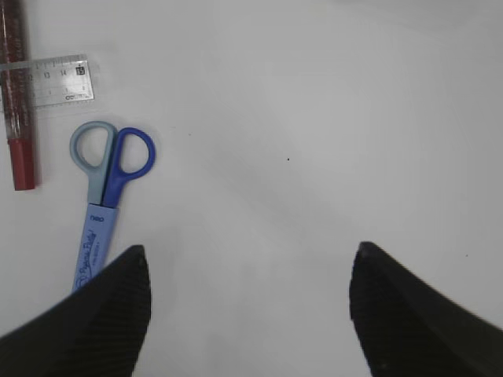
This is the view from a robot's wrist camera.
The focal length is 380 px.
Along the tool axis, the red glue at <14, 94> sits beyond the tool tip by 0.144 meters.
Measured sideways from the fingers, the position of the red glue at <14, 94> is 0.142 meters left.
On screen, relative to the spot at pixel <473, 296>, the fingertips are higher.
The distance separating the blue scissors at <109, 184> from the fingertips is 0.166 meters.
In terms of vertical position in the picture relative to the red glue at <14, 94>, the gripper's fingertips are further down.
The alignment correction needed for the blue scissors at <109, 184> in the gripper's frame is 0.090 meters left and 0.039 meters down.
